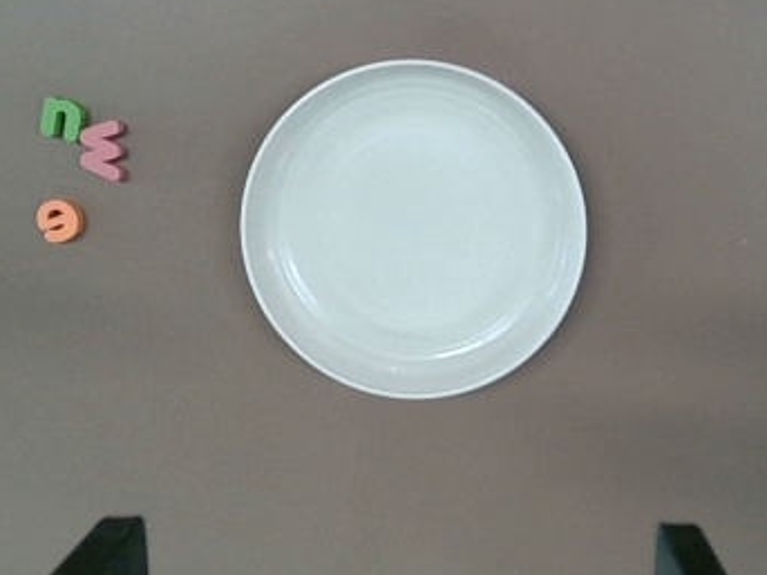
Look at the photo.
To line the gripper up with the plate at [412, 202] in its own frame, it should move 1.8cm to the left and 3.3cm up.
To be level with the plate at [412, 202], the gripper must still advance 35.7cm.
